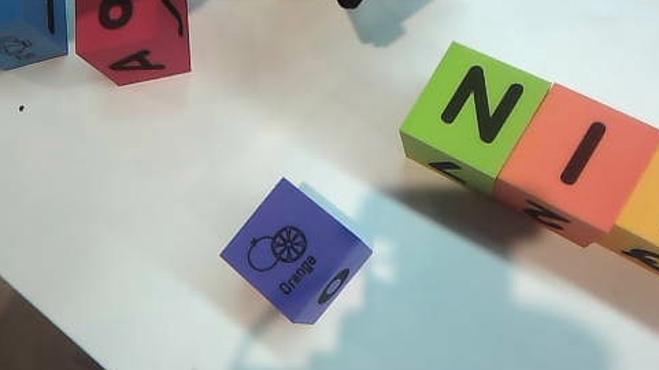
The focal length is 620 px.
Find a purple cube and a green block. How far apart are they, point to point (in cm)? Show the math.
Purple cube: at (291, 250), depth ≈ 31.1 cm
Green block: at (467, 122), depth ≈ 29.9 cm
Offset in the image plane ≈ 10.5 cm
Depth offset = 31.1 - 29.9 = 1.2 cm
Straight-line distance = √(offset in the image plane² + depth offset²) = √(10.5² + 1.2²) = 10.6 cm
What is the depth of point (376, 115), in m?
0.37
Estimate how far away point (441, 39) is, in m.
0.37
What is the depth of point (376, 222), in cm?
35.4
